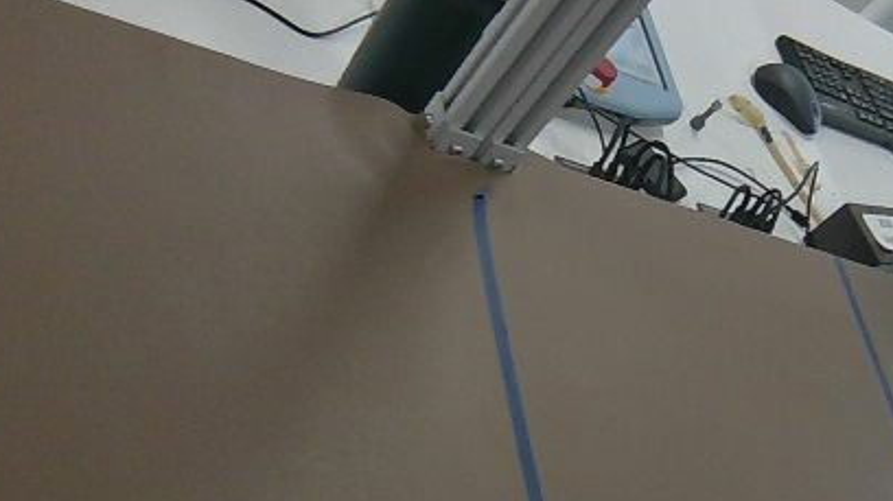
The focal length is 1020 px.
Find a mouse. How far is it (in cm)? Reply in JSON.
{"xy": [778, 82], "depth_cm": 113.2}
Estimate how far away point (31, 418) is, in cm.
43.3
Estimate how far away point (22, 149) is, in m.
0.498
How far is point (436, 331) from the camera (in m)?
0.600
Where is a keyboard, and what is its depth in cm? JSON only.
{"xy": [865, 103], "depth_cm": 126.1}
